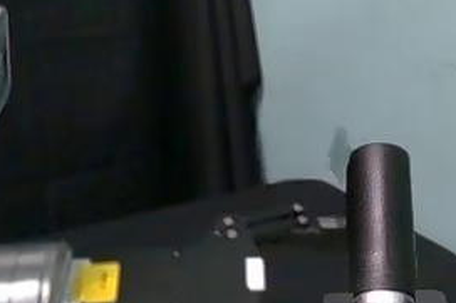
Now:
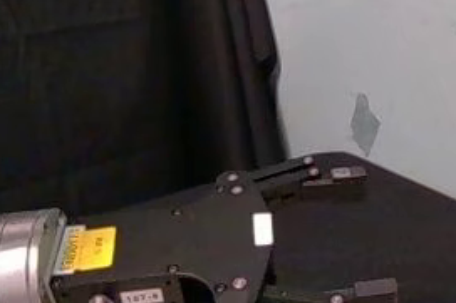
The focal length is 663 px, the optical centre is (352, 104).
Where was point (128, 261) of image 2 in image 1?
[131, 298]
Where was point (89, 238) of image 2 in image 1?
[95, 273]
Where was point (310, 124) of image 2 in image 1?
[289, 149]
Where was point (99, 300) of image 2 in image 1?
out of view
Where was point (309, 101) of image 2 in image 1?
[289, 126]
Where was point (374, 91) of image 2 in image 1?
[354, 125]
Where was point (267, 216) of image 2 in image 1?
[259, 261]
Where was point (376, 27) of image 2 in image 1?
[361, 66]
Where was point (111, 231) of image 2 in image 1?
[115, 268]
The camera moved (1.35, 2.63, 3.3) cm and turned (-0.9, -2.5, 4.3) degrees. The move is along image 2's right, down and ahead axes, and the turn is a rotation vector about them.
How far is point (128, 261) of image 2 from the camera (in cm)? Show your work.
In image 1: (131, 298)
Lens distortion: small
With the camera's turn undone = (131, 298) rotated by (0.9, 2.5, -4.3) degrees = (178, 299)
Parallax in x = 178 − 128 = 50 px
Pixels from centre = 178 − 352 = -174 px
Depth = (focal length × move right − pixels from centre × move ahead) / parallax = (663 × 1.35 − (-174) × 3.3) / 50 = (895.05 − (-574.2)) / 50 = 1469.25 / 50 = 29.4 cm
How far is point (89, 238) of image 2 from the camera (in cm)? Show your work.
In image 1: (95, 273)
Lens distortion: small
With the camera's turn undone = (95, 273) rotated by (0.9, 2.5, -4.3) degrees = (141, 277)
Parallax in x = 141 − 89 = 52 px
Pixels from centre = 141 − 352 = -211 px
Depth = (focal length × move right − pixels from centre × move ahead) / parallax = (663 × 1.35 − (-211) × 3.3) / 52 = (895.05 − (-696.3)) / 52 = 1591.35 / 52 = 30.6 cm
